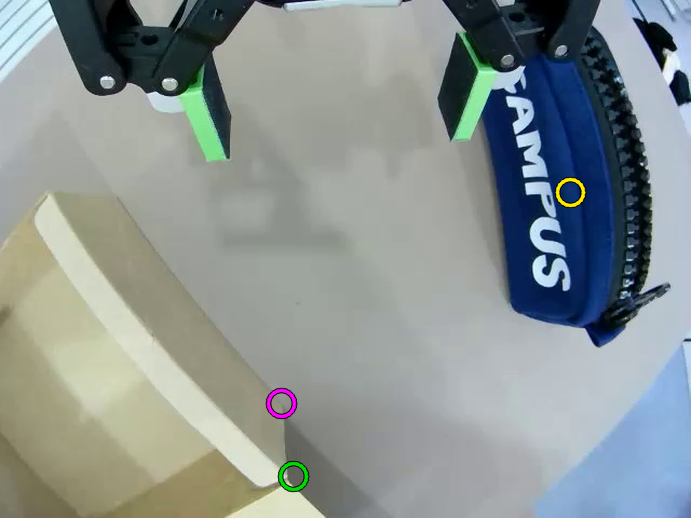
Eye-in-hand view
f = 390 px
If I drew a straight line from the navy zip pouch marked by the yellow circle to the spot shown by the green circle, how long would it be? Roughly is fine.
275 millimeters
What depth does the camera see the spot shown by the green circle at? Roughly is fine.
267 millimeters
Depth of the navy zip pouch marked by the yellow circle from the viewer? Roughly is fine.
195 millimeters
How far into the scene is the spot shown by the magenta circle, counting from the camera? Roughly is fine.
260 millimeters
